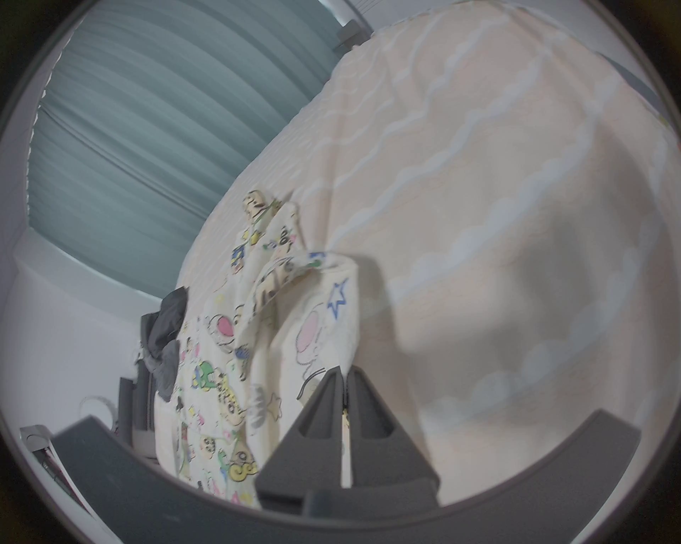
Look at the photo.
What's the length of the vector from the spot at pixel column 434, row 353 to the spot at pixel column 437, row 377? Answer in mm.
13 millimeters.
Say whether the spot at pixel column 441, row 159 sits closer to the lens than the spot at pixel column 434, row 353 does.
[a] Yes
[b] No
[b] No
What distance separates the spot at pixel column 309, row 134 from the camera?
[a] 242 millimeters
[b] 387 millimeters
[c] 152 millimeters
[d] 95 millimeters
[b] 387 millimeters
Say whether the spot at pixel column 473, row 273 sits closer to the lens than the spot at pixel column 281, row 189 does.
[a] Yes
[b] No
[a] Yes
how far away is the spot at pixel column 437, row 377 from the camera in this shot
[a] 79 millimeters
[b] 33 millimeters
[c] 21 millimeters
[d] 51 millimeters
[a] 79 millimeters
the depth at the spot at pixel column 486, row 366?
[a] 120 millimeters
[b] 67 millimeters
[b] 67 millimeters
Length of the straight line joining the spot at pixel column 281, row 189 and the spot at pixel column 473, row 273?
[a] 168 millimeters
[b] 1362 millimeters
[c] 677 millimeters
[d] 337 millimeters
[d] 337 millimeters
